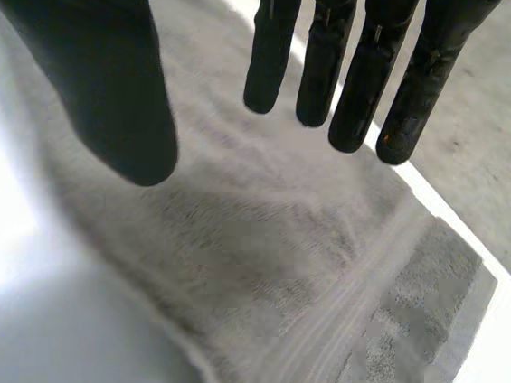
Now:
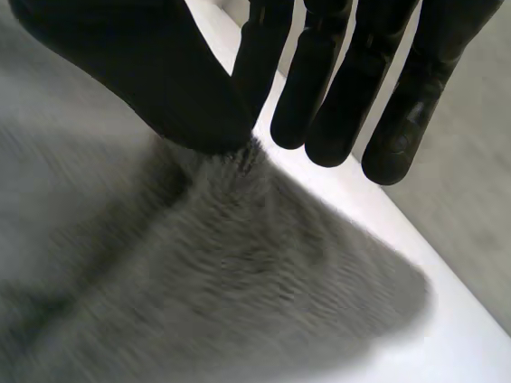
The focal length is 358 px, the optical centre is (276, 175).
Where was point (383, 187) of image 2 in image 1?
hidden
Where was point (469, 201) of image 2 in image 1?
[438, 111]
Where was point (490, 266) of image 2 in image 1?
[454, 168]
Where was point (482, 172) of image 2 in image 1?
[450, 82]
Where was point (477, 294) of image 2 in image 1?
[442, 193]
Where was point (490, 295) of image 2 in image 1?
[454, 194]
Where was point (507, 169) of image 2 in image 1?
[473, 78]
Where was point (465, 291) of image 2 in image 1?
[432, 191]
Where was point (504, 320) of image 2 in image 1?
[464, 213]
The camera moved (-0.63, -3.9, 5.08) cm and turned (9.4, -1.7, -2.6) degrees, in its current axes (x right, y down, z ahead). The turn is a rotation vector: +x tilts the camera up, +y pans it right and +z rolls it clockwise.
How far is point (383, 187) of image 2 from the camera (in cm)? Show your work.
Same point in image 1: hidden, so can't triangulate
Estimated depth ≈ 64.0 cm
